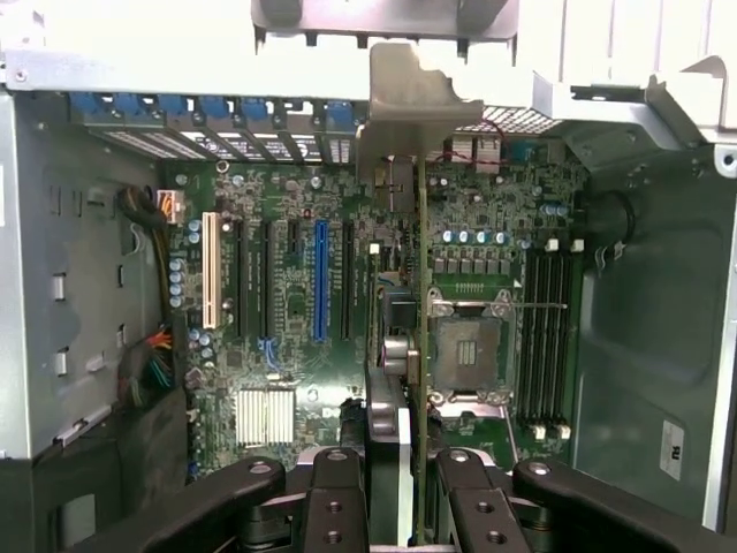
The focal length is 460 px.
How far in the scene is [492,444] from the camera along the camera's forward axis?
1.204 ft

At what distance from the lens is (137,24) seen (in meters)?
0.344

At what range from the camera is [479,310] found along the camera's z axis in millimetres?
354

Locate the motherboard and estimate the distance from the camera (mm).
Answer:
(289, 347), 352 mm

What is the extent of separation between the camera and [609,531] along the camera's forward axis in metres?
0.085

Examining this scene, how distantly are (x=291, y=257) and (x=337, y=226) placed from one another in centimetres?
4.2

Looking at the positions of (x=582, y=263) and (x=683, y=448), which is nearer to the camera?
(x=683, y=448)

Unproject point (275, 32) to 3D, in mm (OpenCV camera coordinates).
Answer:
(-71, -193, 348)

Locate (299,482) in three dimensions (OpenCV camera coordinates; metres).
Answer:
(-0.015, 0.046, 0.103)

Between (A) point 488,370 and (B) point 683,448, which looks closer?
(B) point 683,448

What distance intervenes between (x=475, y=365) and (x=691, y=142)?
210mm

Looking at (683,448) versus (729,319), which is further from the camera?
(683,448)

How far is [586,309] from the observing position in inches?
14.00

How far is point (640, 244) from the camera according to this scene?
0.947 feet

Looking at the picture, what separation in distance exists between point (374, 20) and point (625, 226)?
0.240m

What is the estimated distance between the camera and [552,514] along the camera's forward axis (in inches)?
3.75

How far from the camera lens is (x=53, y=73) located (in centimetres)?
18.6

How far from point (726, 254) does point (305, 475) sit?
0.221 m
